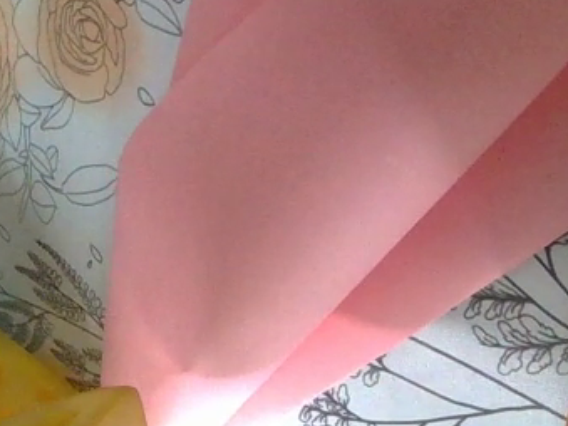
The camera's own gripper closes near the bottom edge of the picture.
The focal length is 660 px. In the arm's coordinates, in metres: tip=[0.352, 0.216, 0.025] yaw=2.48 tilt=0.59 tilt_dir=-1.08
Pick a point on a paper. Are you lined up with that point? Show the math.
Paper: pixel (367, 123)
Going straight down, the gripper lands at: (408, 370)
Error right in the image ≈ 0.002 m
Error up in the image ≈ 0.043 m
Image right, in the arm's axes = (cos(yaw), sin(yaw)) = (cos(2.48), sin(2.48)) = (-0.789, 0.614)
Image up, in the arm's axes = (-sin(yaw), cos(yaw)) = (-0.614, -0.789)
Move = error right * image right + error up * image up = 0.002 * (-0.789, 0.614) + 0.043 * (-0.614, -0.789) = (-0.028, -0.033) m
Target = tip + move = (0.352, 0.216) + (-0.028, -0.033) = (0.324, 0.183) m
Length of the move = sqrt((-0.028)^2 + (-0.033)^2) = 0.043 m
Lined up (within 0.02 m)? 0.043 >= 0.02, so no
